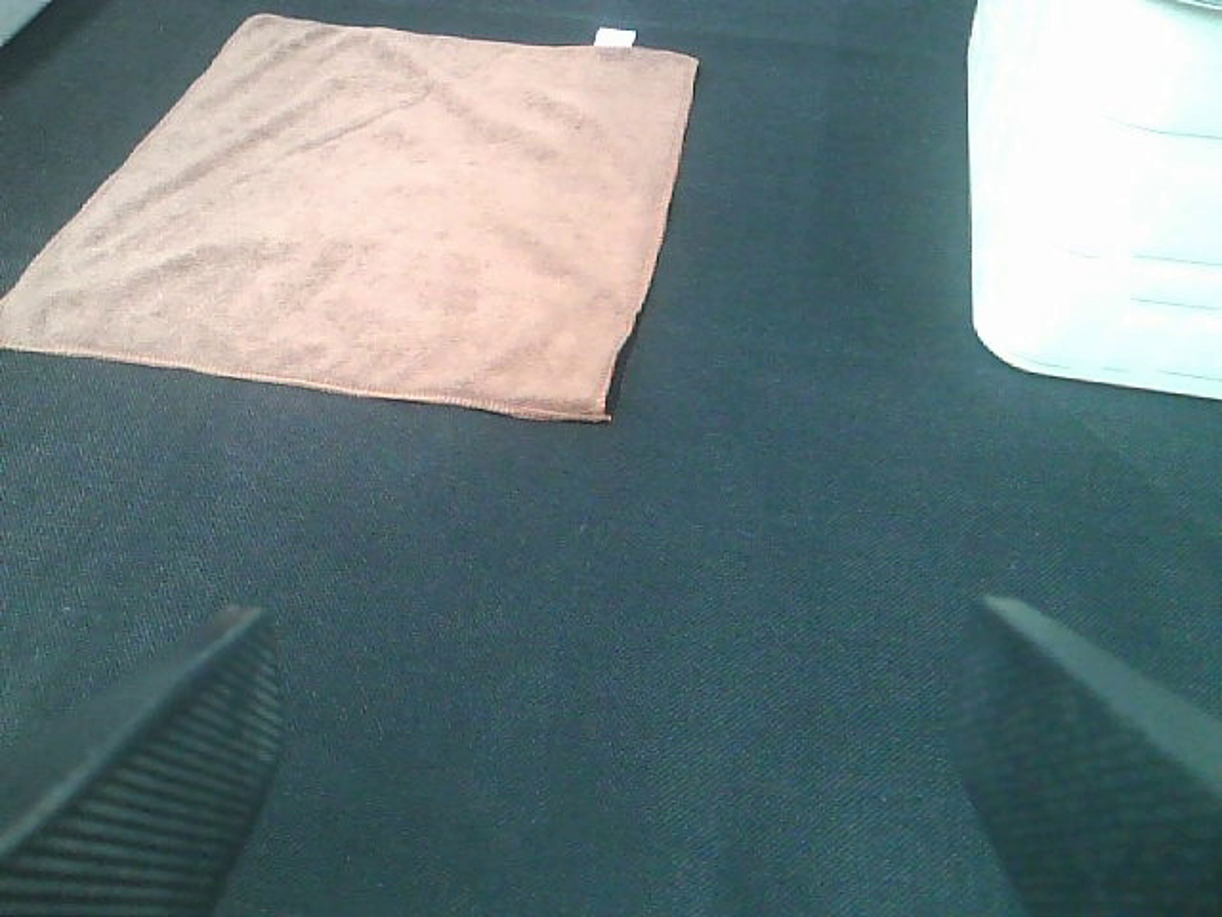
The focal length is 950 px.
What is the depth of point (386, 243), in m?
0.53
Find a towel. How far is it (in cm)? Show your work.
Position in the image: (367, 211)
Opposite edges: (116, 170), (659, 242)
Apparent size = √((659 - 116)² + (242 - 170)²) = 548 px
Real size ≈ 32.7 cm
Distance from the camera = focal length × real size / apparent size = 950 × 32.7 / 548 = 56.7 cm
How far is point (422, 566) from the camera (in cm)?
40.5
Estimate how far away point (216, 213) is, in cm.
54.8
